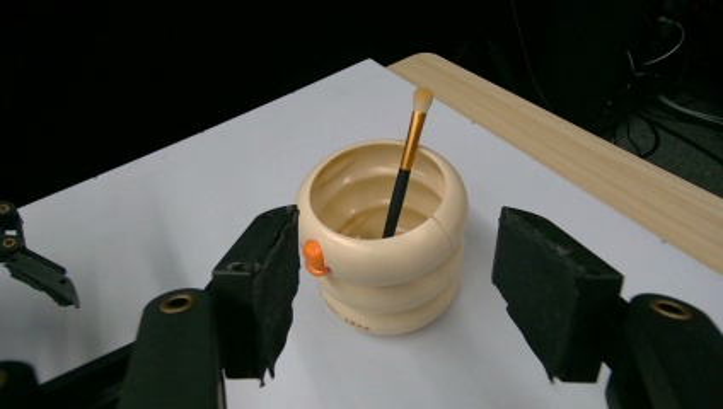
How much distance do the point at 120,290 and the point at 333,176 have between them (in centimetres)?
21.5

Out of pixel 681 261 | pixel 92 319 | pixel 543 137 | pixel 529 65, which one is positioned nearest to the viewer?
pixel 681 261

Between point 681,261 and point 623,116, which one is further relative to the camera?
point 623,116

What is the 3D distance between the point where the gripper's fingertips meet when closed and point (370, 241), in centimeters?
7.8

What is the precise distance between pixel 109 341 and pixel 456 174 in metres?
0.282

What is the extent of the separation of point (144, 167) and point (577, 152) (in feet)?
1.547

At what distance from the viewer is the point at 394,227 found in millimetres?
247

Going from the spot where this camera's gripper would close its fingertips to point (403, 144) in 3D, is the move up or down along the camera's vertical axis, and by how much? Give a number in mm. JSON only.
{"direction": "up", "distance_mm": 46}

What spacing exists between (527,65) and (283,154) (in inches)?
46.53

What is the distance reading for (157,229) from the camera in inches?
13.89

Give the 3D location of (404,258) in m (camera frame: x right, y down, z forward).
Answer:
(0.022, 0.028, 0.190)

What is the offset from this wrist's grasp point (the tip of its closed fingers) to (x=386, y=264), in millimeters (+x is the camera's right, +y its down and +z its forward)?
(4, 25, 78)

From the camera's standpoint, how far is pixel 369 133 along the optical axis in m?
0.409

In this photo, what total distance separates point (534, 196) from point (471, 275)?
100 mm

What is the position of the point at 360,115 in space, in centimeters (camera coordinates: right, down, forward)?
(0.0, -10.5, 43.4)

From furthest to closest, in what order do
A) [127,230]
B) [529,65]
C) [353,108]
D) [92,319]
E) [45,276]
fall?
[529,65], [353,108], [127,230], [92,319], [45,276]

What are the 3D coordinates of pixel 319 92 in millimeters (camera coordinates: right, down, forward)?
(-53, -144, 478)

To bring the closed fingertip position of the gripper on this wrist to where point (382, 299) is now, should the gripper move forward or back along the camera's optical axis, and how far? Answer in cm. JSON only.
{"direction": "forward", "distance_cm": 9.9}

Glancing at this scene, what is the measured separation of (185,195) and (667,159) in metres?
1.480

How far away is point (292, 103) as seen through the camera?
1.550 ft

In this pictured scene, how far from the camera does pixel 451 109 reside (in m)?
0.419

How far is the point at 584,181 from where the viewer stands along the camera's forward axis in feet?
1.153

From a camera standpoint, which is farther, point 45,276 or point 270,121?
point 270,121

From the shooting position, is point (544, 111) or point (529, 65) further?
point (529, 65)

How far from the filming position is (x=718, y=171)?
116.4 cm

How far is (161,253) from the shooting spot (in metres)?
0.333

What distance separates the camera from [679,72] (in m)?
1.306
